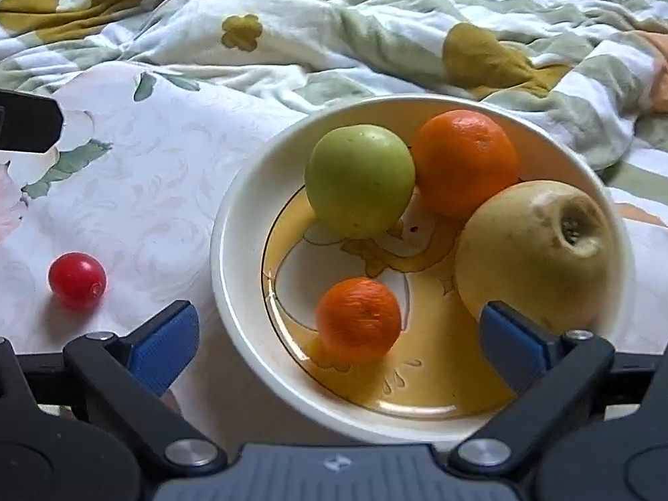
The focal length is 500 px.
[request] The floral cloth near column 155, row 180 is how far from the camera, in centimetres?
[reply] 29.6 cm
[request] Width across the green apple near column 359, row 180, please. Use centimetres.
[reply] 5.3 cm
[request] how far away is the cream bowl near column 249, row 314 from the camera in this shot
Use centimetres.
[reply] 20.5 cm
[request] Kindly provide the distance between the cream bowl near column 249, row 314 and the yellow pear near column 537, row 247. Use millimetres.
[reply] 120 mm
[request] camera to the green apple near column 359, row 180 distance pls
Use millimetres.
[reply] 229 mm
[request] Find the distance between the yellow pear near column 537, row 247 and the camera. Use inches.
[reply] 7.1 in
